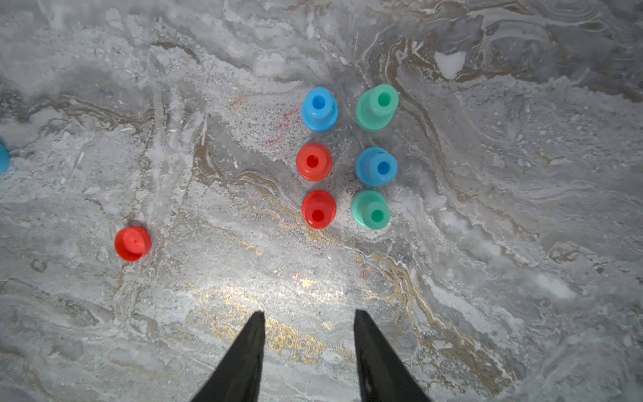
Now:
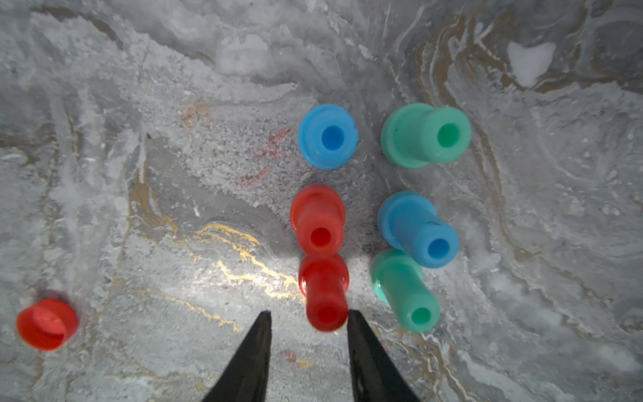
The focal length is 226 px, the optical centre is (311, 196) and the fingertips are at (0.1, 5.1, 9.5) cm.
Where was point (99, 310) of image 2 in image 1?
[165, 236]
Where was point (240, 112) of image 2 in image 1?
[266, 99]
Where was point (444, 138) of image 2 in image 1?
[383, 102]
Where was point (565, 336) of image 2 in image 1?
[506, 265]
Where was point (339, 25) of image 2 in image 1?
[327, 46]
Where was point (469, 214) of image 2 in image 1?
[420, 166]
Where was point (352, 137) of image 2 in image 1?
[334, 108]
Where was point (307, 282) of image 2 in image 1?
[307, 214]
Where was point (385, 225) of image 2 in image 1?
[360, 170]
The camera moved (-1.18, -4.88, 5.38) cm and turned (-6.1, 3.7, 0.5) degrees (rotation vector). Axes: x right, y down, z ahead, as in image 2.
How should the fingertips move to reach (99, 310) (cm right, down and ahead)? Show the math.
In image 1: (165, 236)
Lens distortion: small
Without the rotation = (165, 236) rotated by (6.1, -3.7, -0.5) degrees = (146, 214)
Disparity in y = 214 − 310 = -96 px
Pixels from centre = 214 − 196 = 18 px
Depth = (focal length × move down − pixels from centre × move ahead) ÷ disparity = (226 × (-4.88) − 18 × 5.38) ÷ (-96) = (-1102.88 − 96.84) ÷ (-96) = -1199.72 ÷ (-96) = 12.5 cm
Right of the camera ≈ -11.8 cm
Down from the camera ≈ 5.9 cm
Offset = (right, down, depth) − fingertips = (-11.8, 5.9, 12.5) − (0.1, 5.1, 9.5) = (-11.9, 0.8, 3.0) cm
Between the fingers? no
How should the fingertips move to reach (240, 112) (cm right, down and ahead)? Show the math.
In image 1: (266, 99)
Lens distortion: small, but non-square pixels can throw off triangulation
Estimated depth ≈ 10.7 cm
Right of the camera ≈ -3.4 cm
Down from the camera ≈ -3.7 cm
Offset = (right, down, depth) − fingertips = (-3.4, -3.7, 10.7) − (0.1, 5.1, 9.5) = (-3.5, -8.8, 1.2) cm
Between the fingers? no
